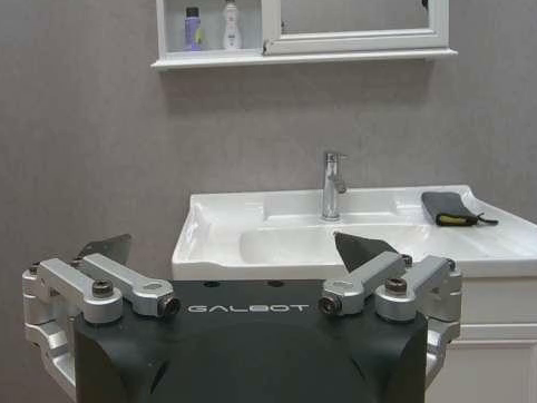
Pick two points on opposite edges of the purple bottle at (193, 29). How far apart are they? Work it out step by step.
Actual span ≈ 11.2 cm
Edges: (193, 7), (193, 50)
Span in the image = 50 - 7 = 43 px
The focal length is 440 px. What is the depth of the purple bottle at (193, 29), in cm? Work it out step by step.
Depth = focal length · actual span / span in the image = 440 · 11.2 / 43 = 114.6 cm
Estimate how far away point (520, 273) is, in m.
0.771
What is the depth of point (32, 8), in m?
1.221
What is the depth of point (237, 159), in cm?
124.4
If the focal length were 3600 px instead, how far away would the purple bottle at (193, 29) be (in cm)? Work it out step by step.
Depth = focal length · actual span / span in the image = 3600 · 11.2 / 43 = 937.7 cm
